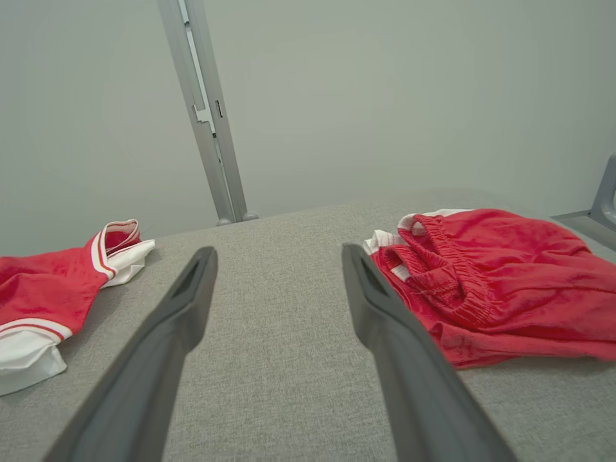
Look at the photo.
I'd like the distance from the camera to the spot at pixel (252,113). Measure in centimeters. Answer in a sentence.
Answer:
Seen from the camera, the spot at pixel (252,113) lies at a depth of 65.9 cm.
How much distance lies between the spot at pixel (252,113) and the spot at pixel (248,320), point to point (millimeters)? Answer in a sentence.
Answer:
The segment joining the spot at pixel (252,113) and the spot at pixel (248,320) has a length of 516 mm.
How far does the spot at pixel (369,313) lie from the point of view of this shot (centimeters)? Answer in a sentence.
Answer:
From where the picture was taken, the spot at pixel (369,313) is about 8.5 cm away.
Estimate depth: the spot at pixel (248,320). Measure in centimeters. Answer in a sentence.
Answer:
The range from the camera to the spot at pixel (248,320) is 26.5 cm.
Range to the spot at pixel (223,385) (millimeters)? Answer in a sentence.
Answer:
The z-distance from the camera to the spot at pixel (223,385) is 214 mm.
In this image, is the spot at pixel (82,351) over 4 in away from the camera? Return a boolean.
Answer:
True
